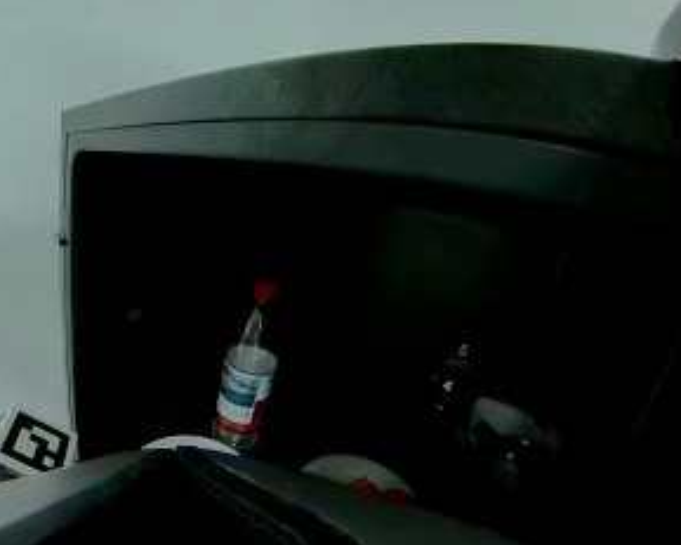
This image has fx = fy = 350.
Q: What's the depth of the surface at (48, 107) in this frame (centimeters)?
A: around 37.5 cm
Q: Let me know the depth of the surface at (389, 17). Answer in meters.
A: around 0.474 m
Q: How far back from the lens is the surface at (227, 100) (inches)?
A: around 4.8 in
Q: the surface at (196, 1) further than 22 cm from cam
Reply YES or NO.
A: YES
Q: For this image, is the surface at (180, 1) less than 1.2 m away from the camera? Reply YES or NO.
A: YES
